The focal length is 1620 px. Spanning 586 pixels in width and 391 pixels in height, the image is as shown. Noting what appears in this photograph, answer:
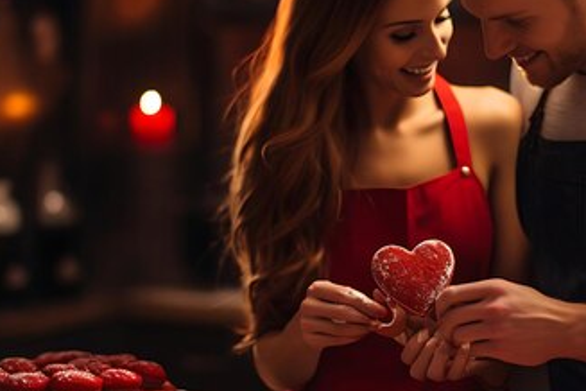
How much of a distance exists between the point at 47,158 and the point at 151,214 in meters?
0.55

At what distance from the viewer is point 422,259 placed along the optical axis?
8.33 feet

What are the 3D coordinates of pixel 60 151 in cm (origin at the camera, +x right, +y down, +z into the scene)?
(-78, -15, 547)

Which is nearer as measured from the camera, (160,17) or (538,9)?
(538,9)

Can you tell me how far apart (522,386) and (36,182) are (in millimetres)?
2816

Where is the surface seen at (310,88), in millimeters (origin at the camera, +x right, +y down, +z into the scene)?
(32, -191, 2898)

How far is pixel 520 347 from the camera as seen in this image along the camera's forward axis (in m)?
2.39

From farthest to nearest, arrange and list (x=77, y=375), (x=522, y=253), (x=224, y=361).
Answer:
1. (x=224, y=361)
2. (x=522, y=253)
3. (x=77, y=375)

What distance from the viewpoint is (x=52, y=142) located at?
17.9ft

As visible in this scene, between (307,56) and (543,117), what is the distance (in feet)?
1.44

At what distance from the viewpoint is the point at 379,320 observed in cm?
254

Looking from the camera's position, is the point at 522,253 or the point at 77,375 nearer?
the point at 77,375

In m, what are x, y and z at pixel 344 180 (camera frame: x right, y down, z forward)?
(0.10, -0.03, 2.96)

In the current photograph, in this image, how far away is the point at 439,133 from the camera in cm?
301

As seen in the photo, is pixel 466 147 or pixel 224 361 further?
pixel 224 361

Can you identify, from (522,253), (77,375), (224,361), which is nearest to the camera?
(77,375)

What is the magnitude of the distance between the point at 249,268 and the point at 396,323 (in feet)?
1.62

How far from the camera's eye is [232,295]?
5173 mm

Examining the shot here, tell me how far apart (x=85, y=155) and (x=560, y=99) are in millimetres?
3206

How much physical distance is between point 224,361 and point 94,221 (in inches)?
41.8

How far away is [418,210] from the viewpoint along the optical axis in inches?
115

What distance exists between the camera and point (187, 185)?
5771 millimetres

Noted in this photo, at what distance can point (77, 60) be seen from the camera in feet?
18.1
